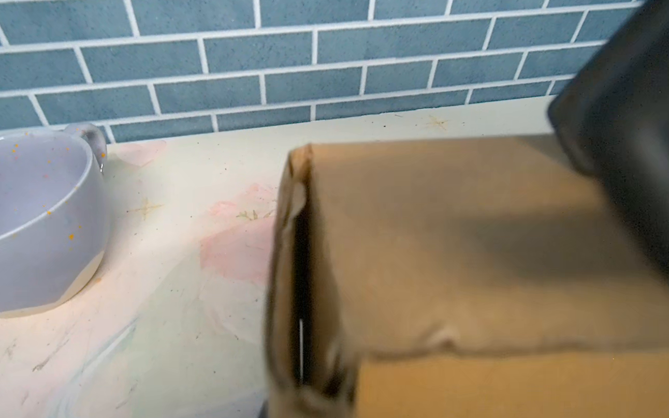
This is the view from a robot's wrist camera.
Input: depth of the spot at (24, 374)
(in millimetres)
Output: Roughly 191 millimetres
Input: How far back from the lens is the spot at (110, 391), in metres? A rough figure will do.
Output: Roughly 0.19 metres
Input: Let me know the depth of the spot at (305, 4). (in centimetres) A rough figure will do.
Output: Roughly 37 centimetres
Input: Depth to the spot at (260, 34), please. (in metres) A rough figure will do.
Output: Roughly 0.38 metres
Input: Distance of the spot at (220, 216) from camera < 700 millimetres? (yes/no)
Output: Yes
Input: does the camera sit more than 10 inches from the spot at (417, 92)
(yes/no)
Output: Yes
